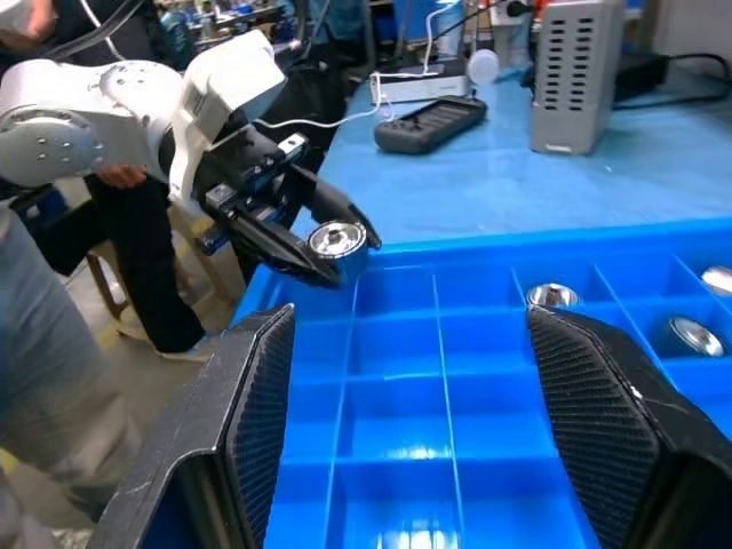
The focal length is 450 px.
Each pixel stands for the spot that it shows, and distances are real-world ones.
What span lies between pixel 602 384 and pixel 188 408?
2.57 inches

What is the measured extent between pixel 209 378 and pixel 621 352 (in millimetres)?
68

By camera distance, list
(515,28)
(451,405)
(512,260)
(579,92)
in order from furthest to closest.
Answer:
1. (515,28)
2. (579,92)
3. (512,260)
4. (451,405)

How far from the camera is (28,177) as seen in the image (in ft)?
0.94

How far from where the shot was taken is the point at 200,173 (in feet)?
0.85

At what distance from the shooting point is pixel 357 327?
11.02 inches

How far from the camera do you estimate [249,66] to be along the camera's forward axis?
219mm

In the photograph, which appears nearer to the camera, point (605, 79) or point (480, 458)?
point (480, 458)

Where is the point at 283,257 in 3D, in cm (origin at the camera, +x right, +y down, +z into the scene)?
(-4.3, -1.0, 25.3)

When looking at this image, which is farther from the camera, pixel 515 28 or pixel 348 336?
pixel 515 28

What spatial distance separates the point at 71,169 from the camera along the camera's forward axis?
29.0cm

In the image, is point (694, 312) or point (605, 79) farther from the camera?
point (605, 79)

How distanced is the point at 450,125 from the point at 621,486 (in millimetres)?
669

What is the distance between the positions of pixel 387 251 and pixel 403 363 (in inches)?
2.98

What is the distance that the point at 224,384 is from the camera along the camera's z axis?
0.226 feet

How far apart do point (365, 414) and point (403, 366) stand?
4.3cm

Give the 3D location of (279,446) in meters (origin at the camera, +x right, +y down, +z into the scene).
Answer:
(-0.015, 0.031, 0.082)

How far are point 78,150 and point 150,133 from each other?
0.05 m

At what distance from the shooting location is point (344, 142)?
747 millimetres

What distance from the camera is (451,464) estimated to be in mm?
204

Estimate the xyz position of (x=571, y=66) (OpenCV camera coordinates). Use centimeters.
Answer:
(25.3, -24.9, 53.0)

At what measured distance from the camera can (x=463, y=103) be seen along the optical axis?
2.413 feet

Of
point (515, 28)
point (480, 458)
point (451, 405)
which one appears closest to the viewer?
point (480, 458)
